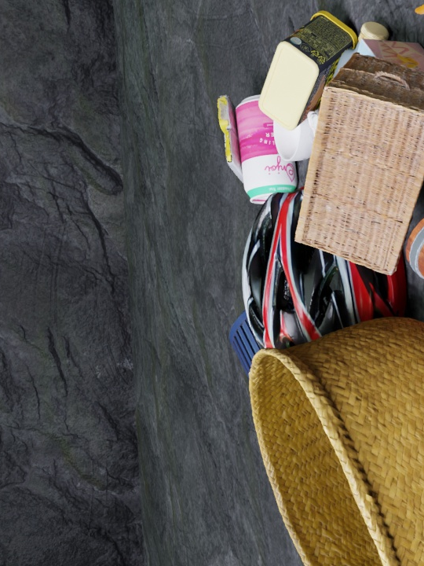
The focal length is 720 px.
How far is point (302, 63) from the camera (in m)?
0.952
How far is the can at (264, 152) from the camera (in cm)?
119.2
